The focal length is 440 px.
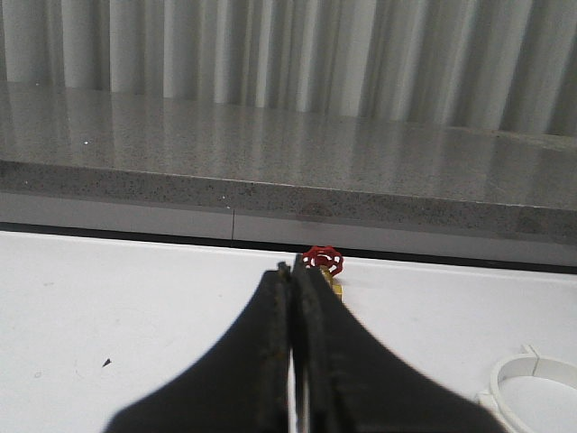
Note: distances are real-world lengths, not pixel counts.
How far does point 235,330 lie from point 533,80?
127.9cm

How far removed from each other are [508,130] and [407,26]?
15.37 inches

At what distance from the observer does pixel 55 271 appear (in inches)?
20.09

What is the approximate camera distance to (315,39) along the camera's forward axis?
3.559 ft

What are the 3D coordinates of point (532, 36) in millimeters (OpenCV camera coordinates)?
(608, -400, 1115)

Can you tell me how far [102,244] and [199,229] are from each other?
12.5 centimetres

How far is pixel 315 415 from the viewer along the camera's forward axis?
7.0 centimetres

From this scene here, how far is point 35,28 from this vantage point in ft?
3.669

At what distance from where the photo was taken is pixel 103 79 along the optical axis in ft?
3.878

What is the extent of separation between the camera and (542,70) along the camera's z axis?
1133 mm

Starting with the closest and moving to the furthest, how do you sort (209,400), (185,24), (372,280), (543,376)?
(209,400), (543,376), (372,280), (185,24)

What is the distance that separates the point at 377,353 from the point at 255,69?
1114mm

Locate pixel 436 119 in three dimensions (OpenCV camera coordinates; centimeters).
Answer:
(38.8, -20.2, 116.9)

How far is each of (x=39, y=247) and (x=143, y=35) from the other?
0.749 metres

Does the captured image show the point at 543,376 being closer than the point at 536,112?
Yes

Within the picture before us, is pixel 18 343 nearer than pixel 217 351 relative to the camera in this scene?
No

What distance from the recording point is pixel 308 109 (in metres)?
1.152

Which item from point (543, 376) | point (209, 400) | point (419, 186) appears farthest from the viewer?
point (419, 186)

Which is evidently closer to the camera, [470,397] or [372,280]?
[470,397]

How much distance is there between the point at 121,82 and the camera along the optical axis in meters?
1.144

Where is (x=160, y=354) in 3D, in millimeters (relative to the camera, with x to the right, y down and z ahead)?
(-115, 142, 400)

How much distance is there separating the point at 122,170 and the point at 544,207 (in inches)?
21.46

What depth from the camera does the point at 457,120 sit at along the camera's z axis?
1.176 meters
